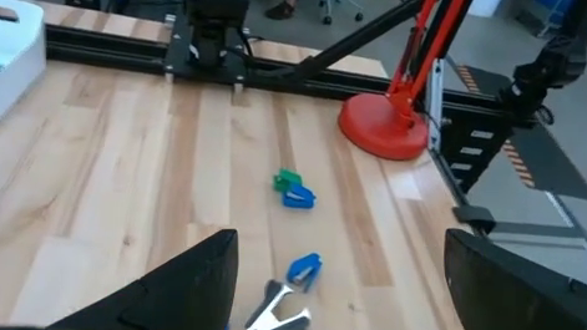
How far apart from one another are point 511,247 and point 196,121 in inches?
68.67

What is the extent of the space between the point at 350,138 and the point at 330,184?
11.4 cm

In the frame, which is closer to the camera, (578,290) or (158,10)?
(578,290)

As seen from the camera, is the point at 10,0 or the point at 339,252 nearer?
the point at 339,252

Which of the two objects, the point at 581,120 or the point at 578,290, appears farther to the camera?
the point at 581,120

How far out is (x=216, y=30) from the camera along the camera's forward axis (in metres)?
0.613

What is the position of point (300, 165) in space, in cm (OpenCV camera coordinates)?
(1.1, 0.0, 55.3)

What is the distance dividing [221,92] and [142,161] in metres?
0.197

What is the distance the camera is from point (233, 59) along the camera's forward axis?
672 millimetres

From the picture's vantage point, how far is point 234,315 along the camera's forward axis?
36.8 cm

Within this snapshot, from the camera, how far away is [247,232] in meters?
0.445

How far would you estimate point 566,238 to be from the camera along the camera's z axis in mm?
1953

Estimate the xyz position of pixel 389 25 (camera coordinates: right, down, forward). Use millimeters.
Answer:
(149, -216, 625)

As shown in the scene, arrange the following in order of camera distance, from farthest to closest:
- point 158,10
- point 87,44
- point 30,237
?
1. point 158,10
2. point 87,44
3. point 30,237

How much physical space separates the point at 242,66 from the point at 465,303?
619mm

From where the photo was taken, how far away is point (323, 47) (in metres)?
2.836

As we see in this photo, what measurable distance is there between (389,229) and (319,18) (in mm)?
3041

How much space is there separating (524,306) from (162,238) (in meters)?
0.388

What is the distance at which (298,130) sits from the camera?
613 millimetres

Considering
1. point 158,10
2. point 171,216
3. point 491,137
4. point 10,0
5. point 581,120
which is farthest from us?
point 581,120

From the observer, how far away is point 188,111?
0.585 m

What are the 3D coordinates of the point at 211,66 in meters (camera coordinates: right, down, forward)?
(-0.128, -0.154, 0.639)

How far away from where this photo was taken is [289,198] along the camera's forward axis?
48.1 cm
